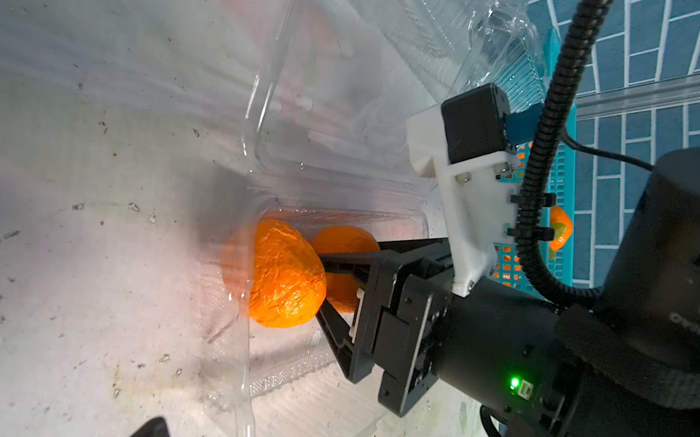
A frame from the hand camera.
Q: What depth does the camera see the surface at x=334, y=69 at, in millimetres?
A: 260 mm
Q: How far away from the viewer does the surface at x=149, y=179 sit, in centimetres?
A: 15.7 cm
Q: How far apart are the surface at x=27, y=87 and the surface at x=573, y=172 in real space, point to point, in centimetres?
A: 68.3 cm
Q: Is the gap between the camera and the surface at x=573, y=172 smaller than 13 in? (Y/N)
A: N
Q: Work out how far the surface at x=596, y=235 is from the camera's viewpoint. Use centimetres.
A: 66.3 cm
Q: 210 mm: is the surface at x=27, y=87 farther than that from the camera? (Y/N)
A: N
